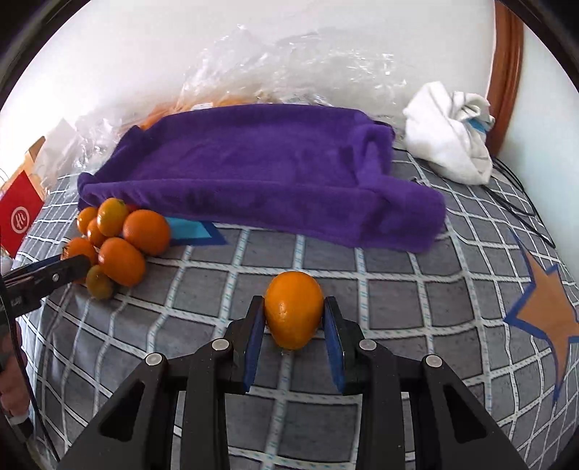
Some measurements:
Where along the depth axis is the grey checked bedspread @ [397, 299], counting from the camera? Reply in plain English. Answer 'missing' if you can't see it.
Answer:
The grey checked bedspread @ [397, 299] sits about 12.8cm away.
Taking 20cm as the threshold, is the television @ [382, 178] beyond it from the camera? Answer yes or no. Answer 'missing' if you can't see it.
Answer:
missing
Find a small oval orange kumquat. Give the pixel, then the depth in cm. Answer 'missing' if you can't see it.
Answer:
[294, 309], 9.9cm
